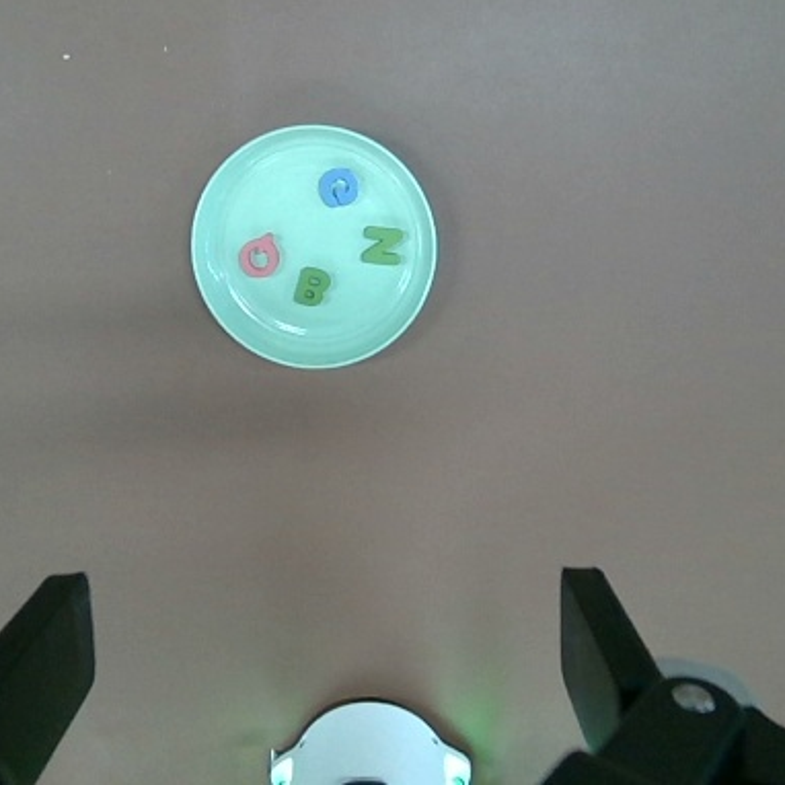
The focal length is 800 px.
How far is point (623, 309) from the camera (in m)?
0.672
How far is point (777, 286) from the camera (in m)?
0.666
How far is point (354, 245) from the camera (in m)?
0.663
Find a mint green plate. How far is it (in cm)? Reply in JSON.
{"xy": [313, 229], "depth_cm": 66.2}
